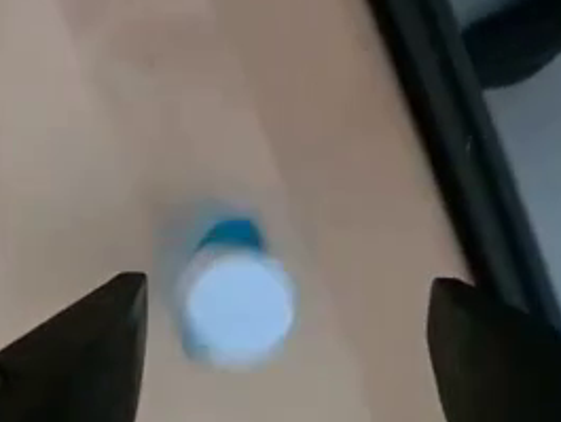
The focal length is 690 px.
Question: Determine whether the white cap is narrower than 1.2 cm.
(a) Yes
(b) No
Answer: b

